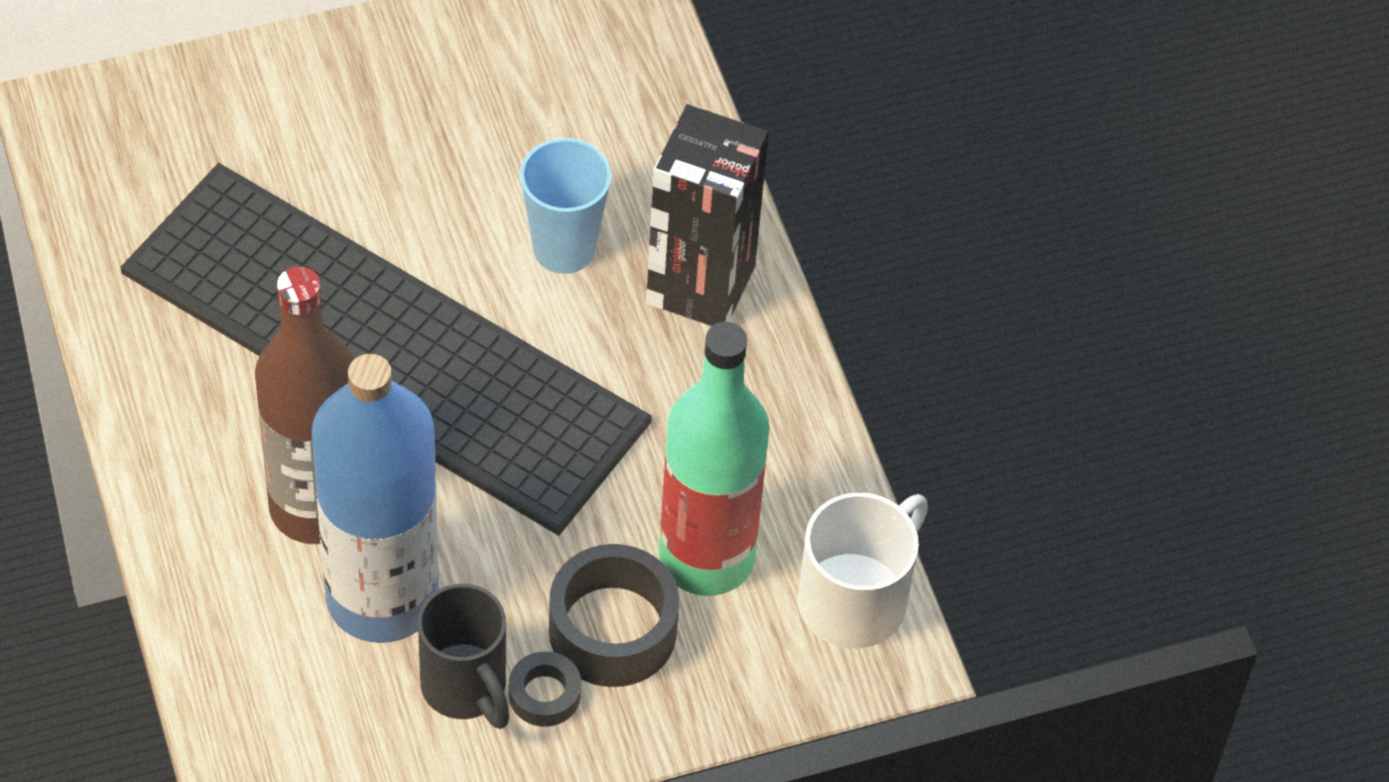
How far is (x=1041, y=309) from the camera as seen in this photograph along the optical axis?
4078mm

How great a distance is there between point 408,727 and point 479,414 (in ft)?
0.908

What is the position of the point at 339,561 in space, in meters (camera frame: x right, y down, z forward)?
(-0.264, 0.127, 2.721)

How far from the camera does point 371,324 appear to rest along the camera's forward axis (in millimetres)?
2947

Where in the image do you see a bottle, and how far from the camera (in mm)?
[376,503], 2636 mm

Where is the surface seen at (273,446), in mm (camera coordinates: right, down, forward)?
(-317, 41, 2750)

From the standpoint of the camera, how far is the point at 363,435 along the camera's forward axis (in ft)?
8.508

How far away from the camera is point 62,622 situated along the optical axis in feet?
12.488

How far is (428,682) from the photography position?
274.9 centimetres

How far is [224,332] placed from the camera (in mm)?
2949

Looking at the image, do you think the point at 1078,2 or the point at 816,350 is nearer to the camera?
the point at 816,350

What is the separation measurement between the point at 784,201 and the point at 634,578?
1.377 metres

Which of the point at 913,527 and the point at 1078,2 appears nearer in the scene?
the point at 913,527

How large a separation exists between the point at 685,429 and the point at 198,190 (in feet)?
1.828

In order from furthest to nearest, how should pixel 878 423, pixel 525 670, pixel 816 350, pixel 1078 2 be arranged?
pixel 1078 2
pixel 878 423
pixel 816 350
pixel 525 670

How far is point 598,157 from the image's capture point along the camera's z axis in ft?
9.663

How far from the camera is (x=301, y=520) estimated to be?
2.824m

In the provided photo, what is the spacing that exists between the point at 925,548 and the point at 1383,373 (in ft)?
1.869
